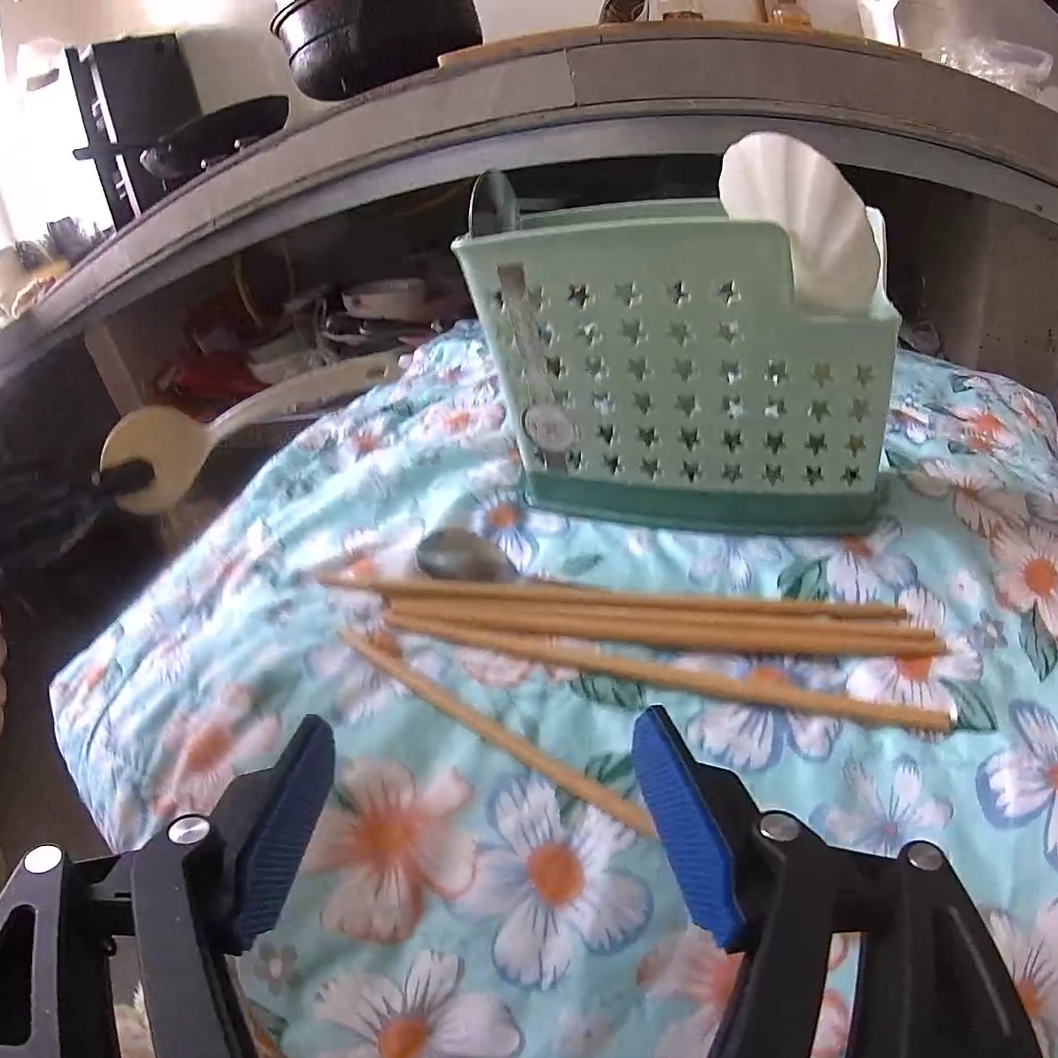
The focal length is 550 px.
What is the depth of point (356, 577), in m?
0.266
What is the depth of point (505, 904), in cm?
14.4
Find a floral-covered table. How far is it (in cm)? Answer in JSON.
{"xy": [558, 877], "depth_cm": 14.8}
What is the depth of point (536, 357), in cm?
21.8
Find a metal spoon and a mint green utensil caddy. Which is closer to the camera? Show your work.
Metal spoon: at (459, 553), depth ≈ 25.4 cm
Mint green utensil caddy: at (673, 390), depth ≈ 20.0 cm
Comparison: 20.0 < 25.4
Answer: mint green utensil caddy
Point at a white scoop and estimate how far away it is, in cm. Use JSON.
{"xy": [795, 222], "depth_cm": 12.6}
